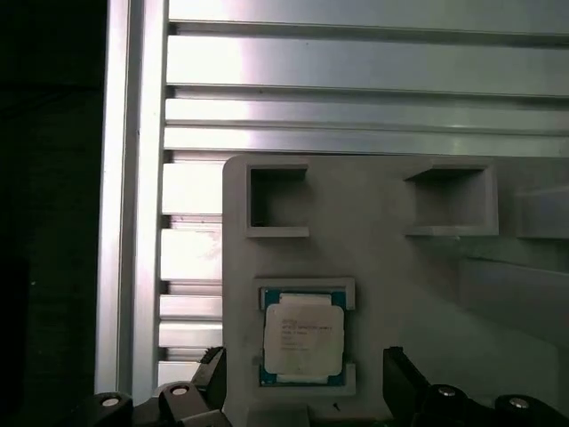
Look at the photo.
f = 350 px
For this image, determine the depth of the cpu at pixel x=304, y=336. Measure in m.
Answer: ~0.191 m
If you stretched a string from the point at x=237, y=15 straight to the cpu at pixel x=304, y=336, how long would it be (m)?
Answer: ~0.197 m
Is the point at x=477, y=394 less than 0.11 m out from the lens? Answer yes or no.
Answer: no
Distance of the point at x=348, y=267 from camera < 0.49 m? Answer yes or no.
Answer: yes
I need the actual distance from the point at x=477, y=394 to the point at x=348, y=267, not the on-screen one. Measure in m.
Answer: ~0.109 m
